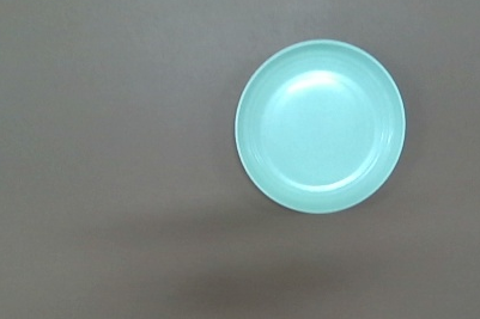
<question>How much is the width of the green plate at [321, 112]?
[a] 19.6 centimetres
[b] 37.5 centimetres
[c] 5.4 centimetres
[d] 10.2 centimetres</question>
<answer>a</answer>
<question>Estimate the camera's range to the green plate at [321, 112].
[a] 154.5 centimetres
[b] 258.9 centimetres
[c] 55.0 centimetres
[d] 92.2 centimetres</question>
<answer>c</answer>
